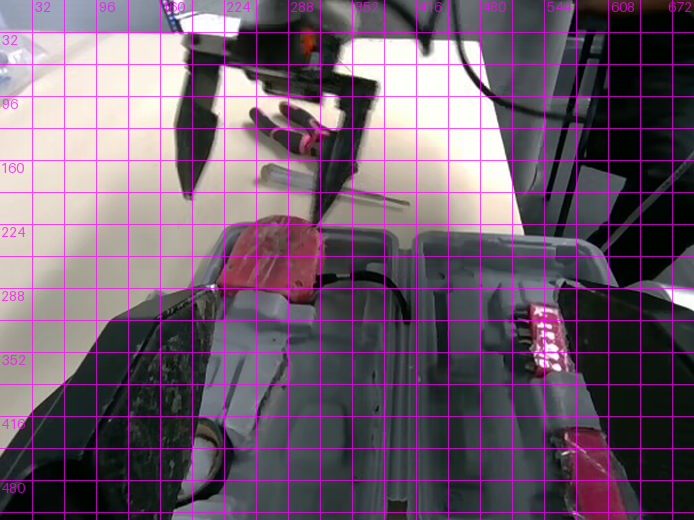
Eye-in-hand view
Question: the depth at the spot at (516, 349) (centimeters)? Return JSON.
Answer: {"estimate_cm": 25.7}

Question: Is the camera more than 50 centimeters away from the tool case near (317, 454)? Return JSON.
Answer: {"estimate": false}

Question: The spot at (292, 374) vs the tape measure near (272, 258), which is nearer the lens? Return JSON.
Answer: {"estimate": "spot at (292, 374)"}

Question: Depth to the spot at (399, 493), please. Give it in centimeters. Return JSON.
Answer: {"estimate_cm": 19.6}

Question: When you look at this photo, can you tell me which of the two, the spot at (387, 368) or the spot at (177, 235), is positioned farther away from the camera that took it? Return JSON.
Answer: {"estimate": "spot at (177, 235)"}

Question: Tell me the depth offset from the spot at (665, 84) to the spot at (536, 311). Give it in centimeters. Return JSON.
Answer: {"estimate_cm": -68.2}

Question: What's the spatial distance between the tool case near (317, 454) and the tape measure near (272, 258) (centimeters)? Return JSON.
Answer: {"estimate_cm": 12.8}

